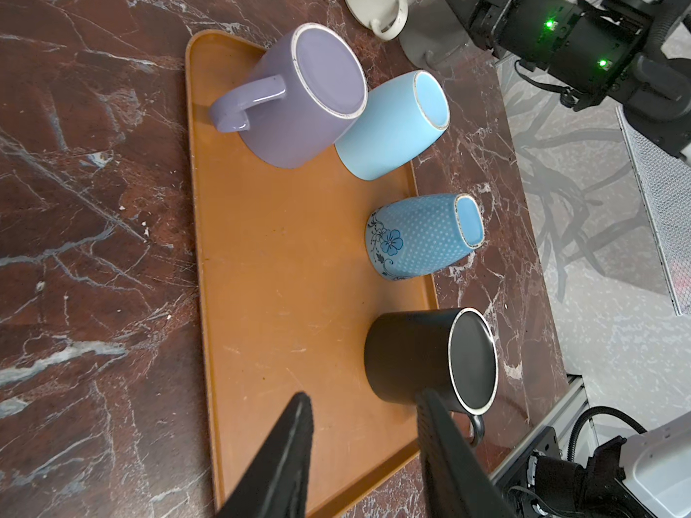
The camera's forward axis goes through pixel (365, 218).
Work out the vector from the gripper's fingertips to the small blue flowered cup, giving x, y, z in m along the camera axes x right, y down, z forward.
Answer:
(0.057, -0.042, 0.221)
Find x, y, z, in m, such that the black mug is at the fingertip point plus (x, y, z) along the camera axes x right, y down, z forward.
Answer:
(0.053, 0.049, 0.185)
